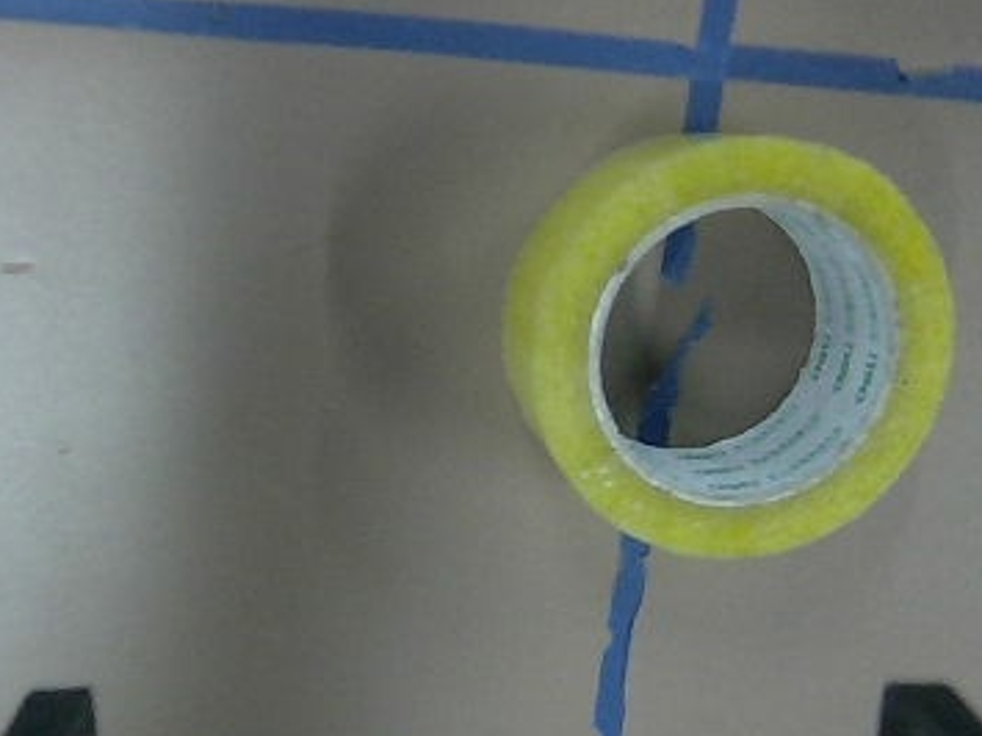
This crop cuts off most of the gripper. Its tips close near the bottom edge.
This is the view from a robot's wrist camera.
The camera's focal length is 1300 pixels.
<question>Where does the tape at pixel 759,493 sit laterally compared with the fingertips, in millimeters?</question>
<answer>right: 88</answer>
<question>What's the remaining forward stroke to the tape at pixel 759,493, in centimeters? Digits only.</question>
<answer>21.0</answer>
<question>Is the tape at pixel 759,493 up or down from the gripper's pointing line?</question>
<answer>down</answer>
